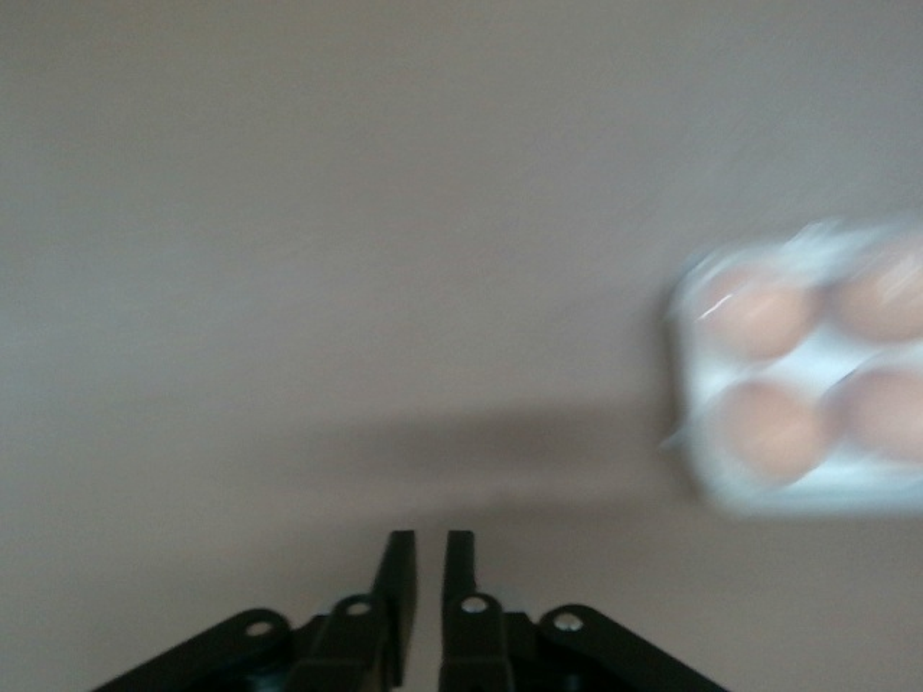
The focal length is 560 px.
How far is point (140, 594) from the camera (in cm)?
34.9
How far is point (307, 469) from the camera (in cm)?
31.3
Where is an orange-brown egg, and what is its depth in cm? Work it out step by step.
Pixel: (776, 431)
Edges: (746, 467), (797, 391)
Apparent size = sqrt((797 - 746)^2 + (467 - 391)^2) = 92 px
Real size: about 3.5 cm
Depth = focal length * real size / apparent size = 560 * 3.5 / 92 = 21.3 cm
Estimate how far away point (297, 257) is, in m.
0.307
